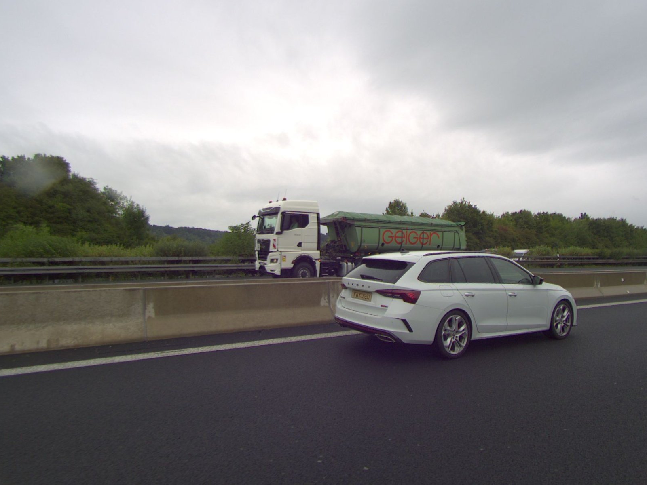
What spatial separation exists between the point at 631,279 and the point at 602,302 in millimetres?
5447

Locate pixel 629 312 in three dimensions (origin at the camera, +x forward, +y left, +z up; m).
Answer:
(9.54, -7.24, -1.60)

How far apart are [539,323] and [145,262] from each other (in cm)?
1898

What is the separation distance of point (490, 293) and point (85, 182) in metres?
49.8

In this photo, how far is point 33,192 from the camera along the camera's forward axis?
128 feet

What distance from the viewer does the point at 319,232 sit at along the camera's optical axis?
58.5 ft

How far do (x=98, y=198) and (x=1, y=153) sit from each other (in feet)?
38.9

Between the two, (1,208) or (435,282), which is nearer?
(435,282)

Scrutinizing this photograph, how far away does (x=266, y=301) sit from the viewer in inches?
295

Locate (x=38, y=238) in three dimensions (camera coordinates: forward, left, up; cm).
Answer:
(1854, 1343, 17)

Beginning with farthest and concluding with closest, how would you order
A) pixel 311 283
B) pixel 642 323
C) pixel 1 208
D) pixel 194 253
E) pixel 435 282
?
1. pixel 1 208
2. pixel 194 253
3. pixel 642 323
4. pixel 435 282
5. pixel 311 283

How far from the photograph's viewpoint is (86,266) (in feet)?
63.1

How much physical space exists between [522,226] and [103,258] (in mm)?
78136

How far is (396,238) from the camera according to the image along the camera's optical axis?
20.1 meters

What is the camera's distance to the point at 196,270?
22.5 metres

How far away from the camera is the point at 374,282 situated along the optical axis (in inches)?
192

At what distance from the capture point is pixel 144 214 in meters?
45.5

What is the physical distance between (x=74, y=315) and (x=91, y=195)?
46.6 meters

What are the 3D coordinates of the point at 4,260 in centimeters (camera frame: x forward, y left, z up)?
(1840, 1495, -81)

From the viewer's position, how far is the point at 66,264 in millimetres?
18810

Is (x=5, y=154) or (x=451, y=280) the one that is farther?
(x=5, y=154)

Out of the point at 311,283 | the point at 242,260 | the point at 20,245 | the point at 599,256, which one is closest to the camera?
the point at 311,283

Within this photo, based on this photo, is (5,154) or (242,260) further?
(5,154)
